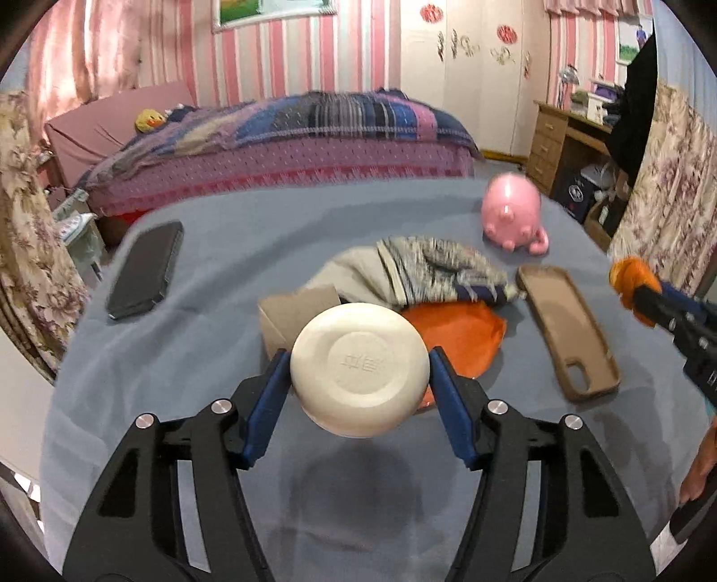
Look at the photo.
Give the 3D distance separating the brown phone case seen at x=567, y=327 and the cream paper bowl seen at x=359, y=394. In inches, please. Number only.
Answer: 8.5
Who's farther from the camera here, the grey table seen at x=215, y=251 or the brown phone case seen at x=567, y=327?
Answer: grey table
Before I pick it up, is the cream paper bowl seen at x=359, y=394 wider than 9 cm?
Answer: No
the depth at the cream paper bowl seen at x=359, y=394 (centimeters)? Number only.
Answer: 10.1
